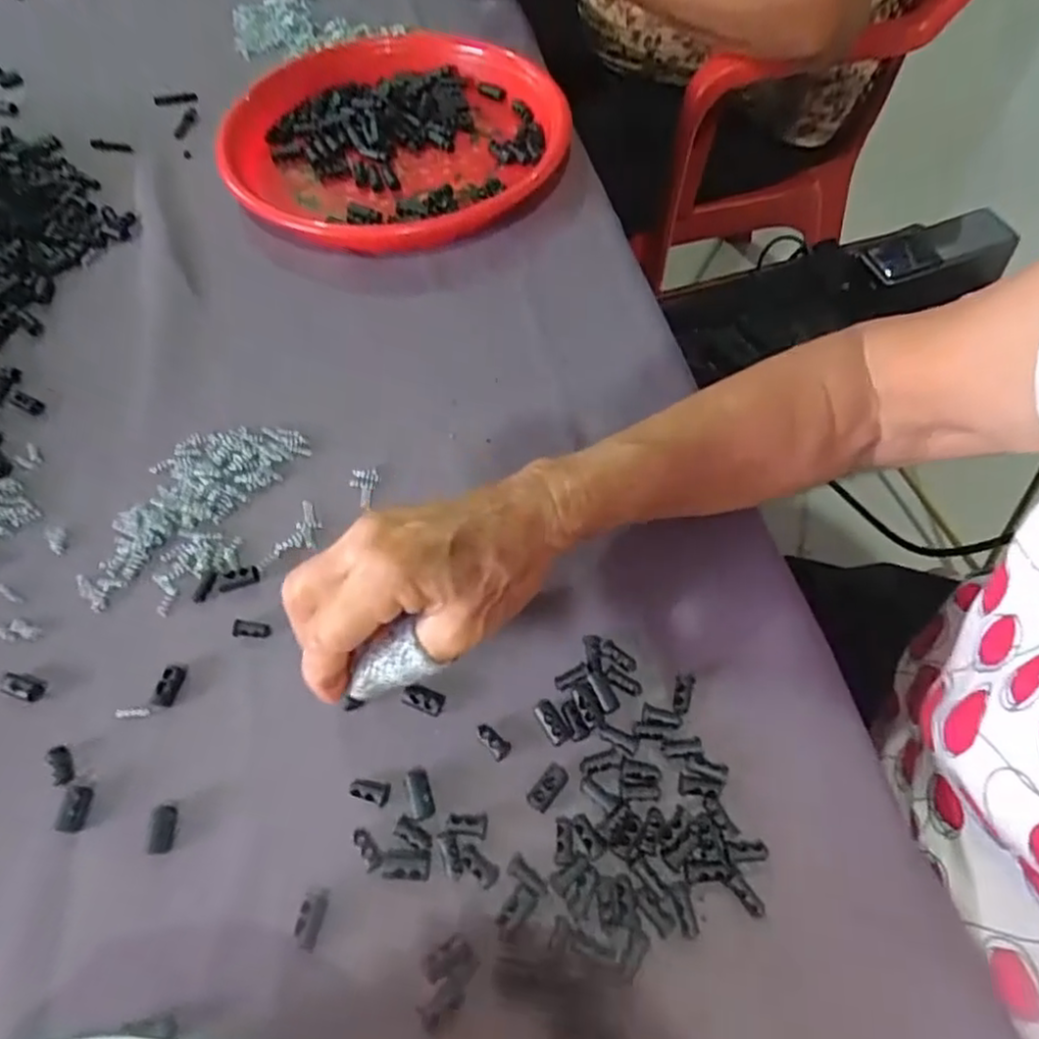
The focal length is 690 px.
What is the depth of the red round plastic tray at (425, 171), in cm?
51.9
